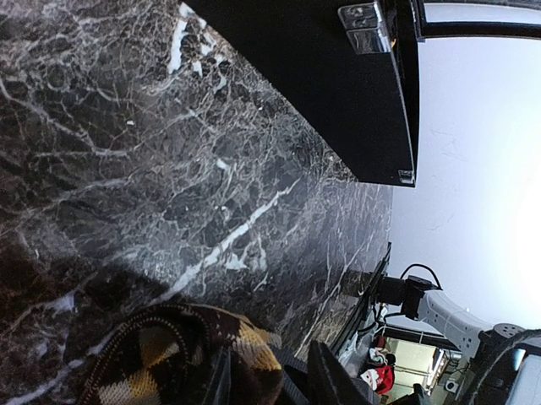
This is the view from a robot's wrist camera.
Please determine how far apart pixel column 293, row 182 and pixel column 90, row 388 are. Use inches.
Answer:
7.0 inches.
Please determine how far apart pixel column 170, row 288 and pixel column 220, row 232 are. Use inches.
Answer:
1.6 inches.
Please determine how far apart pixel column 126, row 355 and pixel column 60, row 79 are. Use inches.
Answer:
3.9 inches.
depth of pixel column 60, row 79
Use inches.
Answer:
2.7 inches.
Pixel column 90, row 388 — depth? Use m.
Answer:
0.079 meters.
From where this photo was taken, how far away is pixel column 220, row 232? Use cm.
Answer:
14.6 centimeters.
